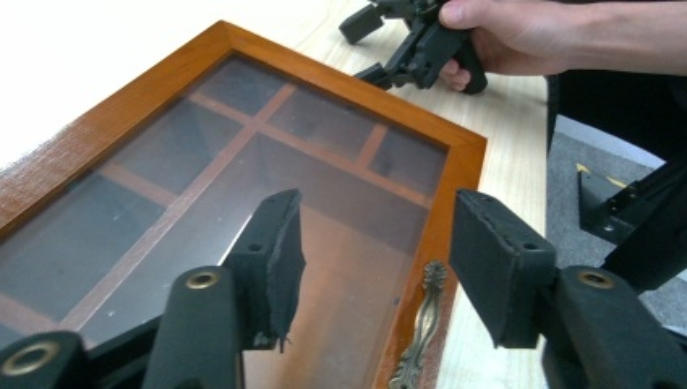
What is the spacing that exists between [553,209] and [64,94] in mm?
1573

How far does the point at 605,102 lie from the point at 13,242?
70.67 inches

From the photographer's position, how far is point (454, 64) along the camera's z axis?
0.327 m

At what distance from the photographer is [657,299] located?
4.049 feet

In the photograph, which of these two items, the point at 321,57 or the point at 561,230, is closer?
the point at 321,57

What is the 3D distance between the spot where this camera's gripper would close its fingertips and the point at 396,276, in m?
0.106

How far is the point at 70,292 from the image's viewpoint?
165mm

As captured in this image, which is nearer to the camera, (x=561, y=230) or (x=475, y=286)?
(x=475, y=286)

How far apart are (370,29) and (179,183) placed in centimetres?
24.7

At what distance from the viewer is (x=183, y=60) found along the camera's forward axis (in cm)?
26.1

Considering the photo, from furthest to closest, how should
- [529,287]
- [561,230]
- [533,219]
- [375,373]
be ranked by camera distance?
[561,230], [533,219], [375,373], [529,287]

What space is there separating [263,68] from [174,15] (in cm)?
13.4

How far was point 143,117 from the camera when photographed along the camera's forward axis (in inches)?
8.97

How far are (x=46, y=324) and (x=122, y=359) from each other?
0.130 metres

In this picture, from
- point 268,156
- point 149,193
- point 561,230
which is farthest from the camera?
point 561,230

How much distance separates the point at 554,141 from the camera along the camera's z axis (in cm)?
169.9

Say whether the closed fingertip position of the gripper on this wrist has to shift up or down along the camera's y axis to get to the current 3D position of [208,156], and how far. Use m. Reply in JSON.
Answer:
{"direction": "up", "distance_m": 0.032}

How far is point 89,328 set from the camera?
15.7 cm

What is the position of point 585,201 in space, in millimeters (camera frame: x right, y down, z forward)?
(1008, 29, 1455)

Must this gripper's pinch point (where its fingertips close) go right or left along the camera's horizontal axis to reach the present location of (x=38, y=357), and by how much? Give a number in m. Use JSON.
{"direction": "left", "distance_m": 0.054}

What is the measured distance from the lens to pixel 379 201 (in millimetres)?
236

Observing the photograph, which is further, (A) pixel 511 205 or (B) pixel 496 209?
(A) pixel 511 205

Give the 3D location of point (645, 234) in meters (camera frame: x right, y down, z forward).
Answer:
(0.351, 0.046, 0.406)

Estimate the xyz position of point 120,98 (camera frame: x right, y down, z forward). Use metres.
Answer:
(-0.146, -0.063, 0.229)

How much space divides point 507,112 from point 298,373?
0.323 meters

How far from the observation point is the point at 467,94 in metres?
0.367

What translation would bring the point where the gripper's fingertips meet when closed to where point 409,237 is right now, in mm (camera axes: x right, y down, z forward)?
(32, 20, 111)
